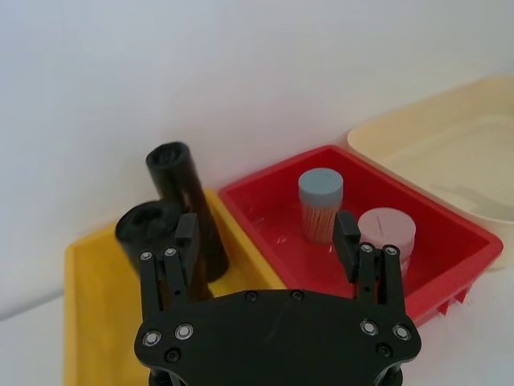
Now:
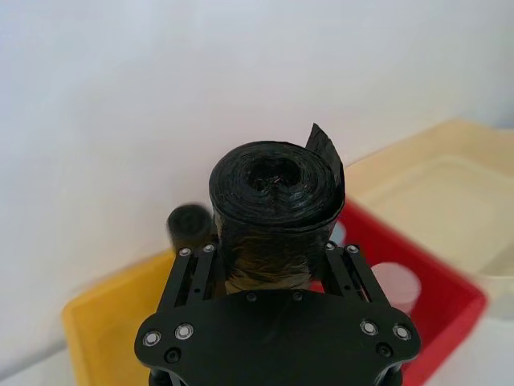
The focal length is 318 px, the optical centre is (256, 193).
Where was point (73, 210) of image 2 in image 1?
[65, 148]
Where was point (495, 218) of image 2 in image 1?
out of view
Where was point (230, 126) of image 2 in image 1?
[218, 71]
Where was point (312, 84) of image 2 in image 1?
[308, 27]
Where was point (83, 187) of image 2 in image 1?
[72, 126]
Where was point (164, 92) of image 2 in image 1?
[143, 32]
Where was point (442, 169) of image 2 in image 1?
[481, 129]
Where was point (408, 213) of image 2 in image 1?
[434, 173]
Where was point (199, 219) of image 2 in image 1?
[177, 153]
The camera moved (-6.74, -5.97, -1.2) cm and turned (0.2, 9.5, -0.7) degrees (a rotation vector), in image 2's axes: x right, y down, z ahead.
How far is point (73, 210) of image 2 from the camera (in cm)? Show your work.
In image 1: (65, 148)
Lens distortion: small
With the camera's turn undone = (65, 148) rotated by (-0.2, -9.5, 0.7) degrees = (-15, 141)
Parallax in x = -15 - 73 = -88 px
Pixels from centre = -15 - 256 = -271 px
Depth = (focal length · move right - pixels from centre · move ahead) / parallax = (318 · (-6.74) - (-271) · (-1.2)) / (-88) = (-2143.32 - 325.2) / (-88) = -2468.52 / (-88) = 28.1 cm
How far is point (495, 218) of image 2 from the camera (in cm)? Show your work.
In image 1: out of view, so can't triangulate
Depth by eye ≈ 52.1 cm
